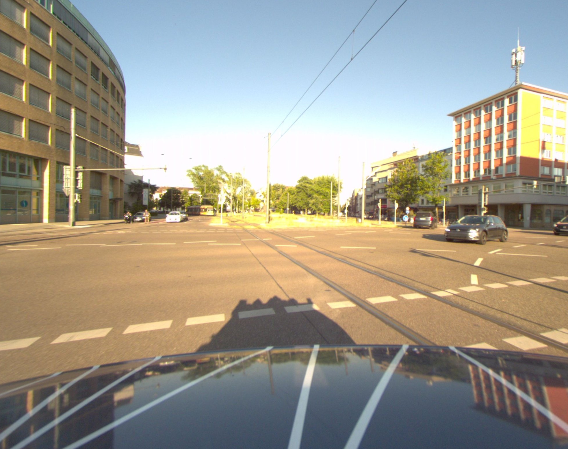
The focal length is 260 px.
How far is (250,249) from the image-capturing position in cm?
1168

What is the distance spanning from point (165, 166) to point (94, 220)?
16.0 meters

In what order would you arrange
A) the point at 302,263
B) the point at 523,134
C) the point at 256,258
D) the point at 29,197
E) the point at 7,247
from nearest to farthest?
the point at 302,263
the point at 256,258
the point at 7,247
the point at 29,197
the point at 523,134

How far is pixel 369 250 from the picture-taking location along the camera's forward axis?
11.1 metres

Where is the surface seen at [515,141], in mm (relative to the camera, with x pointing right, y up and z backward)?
(37497, 13339, -37303)

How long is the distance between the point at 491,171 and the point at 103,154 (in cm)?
6598

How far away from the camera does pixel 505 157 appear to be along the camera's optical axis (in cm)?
3883

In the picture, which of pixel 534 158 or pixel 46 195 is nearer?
pixel 46 195

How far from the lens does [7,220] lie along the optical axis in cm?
2841

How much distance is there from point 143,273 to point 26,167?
37647 millimetres

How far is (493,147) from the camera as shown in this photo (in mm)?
40840

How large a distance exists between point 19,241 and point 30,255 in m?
6.49

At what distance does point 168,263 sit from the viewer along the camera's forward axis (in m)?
9.03

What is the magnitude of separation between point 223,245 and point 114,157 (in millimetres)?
41152

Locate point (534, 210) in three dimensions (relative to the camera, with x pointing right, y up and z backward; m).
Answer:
(43.76, 2.42, -40.35)

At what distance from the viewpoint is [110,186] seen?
45.9 metres

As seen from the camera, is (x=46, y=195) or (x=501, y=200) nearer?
(x=46, y=195)

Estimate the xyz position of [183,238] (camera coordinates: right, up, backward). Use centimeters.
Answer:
(-576, -77, -1658)

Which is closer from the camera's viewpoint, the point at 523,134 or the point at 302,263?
the point at 302,263

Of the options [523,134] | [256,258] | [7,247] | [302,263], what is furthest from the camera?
[523,134]

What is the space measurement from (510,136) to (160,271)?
176ft

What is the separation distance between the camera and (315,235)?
18.0 m

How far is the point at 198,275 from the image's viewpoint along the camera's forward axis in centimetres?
719
